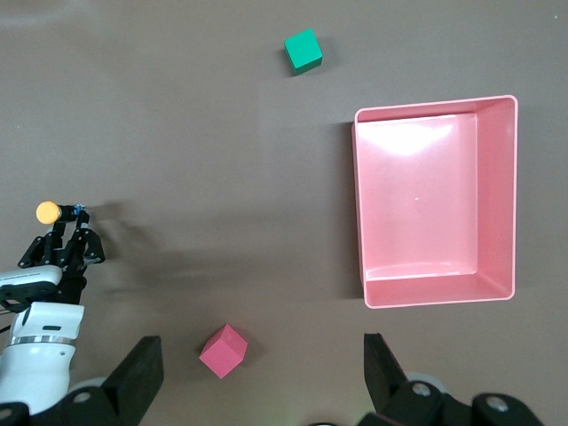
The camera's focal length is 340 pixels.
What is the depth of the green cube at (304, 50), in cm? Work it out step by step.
Physical size: about 5.3 cm
Edges: (288, 57), (319, 45)
Size in pixels = sqrt((319 - 288)^2 + (57 - 45)^2) = 33 px
Depth = focal length * physical size / size in pixels = 340 * 5.3 / 33 = 54.6 cm
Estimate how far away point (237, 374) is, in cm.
70.8
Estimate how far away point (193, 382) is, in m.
0.717
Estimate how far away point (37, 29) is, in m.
0.612
